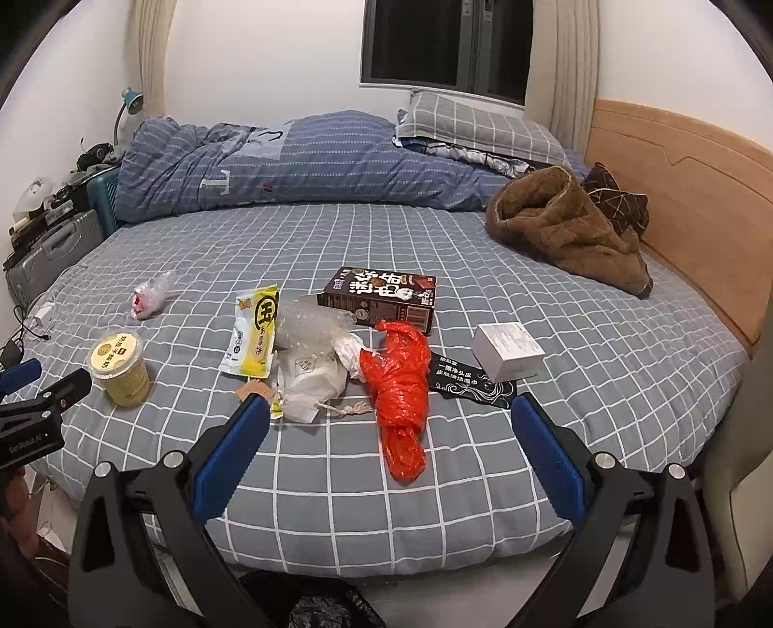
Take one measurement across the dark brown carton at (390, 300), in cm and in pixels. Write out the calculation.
True span ≈ 14.7 cm
Edge pixels: (323, 291), (434, 306)
Span in the image = √((434 - 323)² + (306 - 291)²) = 112 px
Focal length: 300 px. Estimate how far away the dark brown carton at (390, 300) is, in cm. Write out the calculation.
Depth = focal length × true span / span in the image = 300 × 14.7 / 112 = 39.4 cm
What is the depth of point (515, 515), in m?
0.213
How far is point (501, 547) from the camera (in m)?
0.205
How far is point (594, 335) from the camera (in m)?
0.407
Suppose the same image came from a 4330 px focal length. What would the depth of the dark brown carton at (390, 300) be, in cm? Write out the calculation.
Depth = focal length × true span / span in the image = 4330 × 14.7 / 112 = 568.3 cm
